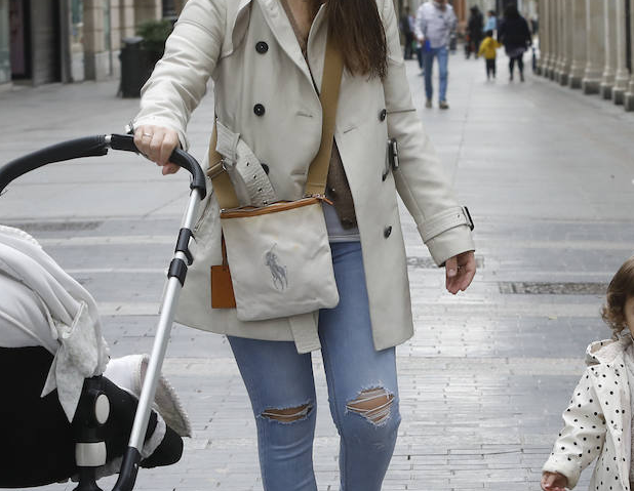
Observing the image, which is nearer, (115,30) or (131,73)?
(131,73)

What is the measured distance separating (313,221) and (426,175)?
40 cm

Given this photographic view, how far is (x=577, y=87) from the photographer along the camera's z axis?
48352mm

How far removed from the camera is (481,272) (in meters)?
13.5

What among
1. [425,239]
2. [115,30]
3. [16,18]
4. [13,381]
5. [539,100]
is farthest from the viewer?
[115,30]

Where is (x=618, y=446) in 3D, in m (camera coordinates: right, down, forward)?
(0.71, 0.47, 5.18)

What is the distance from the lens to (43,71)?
57577mm

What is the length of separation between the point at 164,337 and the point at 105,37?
61.2 metres

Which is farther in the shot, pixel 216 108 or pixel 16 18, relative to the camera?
pixel 16 18

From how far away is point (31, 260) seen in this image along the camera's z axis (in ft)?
14.9

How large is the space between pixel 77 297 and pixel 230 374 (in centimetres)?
515

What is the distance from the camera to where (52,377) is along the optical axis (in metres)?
4.59

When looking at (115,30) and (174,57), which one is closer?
(174,57)

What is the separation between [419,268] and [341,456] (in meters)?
8.53

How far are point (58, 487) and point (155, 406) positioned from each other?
2.36 m

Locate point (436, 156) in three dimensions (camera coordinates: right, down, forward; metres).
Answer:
(0.31, -0.23, 5.66)

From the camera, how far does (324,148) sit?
213 inches

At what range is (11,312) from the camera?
4.46 meters

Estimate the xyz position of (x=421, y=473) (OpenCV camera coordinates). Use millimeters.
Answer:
(360, 788, 7627)

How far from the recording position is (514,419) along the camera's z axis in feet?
28.2

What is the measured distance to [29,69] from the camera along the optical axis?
5607 cm

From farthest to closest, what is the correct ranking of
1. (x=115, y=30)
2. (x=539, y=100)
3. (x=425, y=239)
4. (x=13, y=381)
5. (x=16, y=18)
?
(x=115, y=30), (x=16, y=18), (x=539, y=100), (x=425, y=239), (x=13, y=381)

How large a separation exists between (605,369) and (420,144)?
0.79m
